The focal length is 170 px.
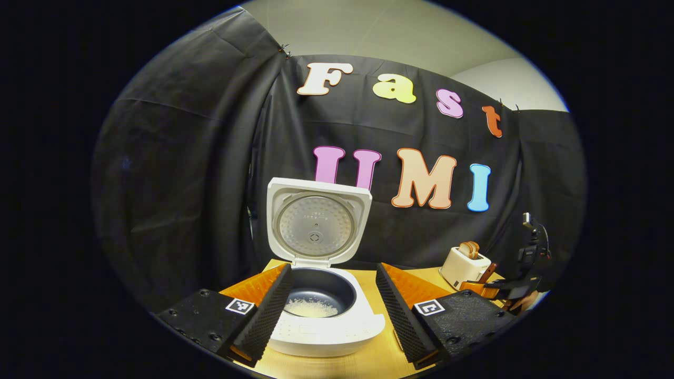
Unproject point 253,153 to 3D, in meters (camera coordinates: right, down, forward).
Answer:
(-0.379, -0.201, 0.680)

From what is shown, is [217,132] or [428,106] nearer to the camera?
[217,132]

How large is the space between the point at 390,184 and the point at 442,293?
26.85 inches

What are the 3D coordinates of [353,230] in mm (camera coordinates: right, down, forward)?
(41, 102, 393)

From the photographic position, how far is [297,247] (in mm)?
396

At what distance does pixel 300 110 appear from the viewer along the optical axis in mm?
749

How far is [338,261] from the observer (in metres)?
0.416

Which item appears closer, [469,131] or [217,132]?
[217,132]

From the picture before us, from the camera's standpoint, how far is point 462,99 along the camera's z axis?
0.638 meters

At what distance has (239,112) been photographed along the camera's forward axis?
54.3 centimetres

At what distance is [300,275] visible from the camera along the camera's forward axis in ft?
1.255

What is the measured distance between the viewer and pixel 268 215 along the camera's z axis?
35.0 cm

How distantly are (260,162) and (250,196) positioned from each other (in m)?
0.182

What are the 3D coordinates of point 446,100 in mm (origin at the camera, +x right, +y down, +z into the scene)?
(613, -584, 651)

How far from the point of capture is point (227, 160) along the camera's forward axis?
1.791ft

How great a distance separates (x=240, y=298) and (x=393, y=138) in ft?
2.611

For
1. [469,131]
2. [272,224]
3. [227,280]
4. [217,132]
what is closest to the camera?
[272,224]

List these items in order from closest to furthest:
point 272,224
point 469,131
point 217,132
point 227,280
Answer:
point 272,224, point 217,132, point 227,280, point 469,131

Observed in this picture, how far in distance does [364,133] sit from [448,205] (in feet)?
1.908

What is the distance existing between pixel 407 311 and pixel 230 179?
27.47 inches

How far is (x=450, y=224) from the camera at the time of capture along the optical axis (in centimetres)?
72.7

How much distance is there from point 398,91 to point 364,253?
0.959 metres

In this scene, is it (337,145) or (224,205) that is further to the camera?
(337,145)
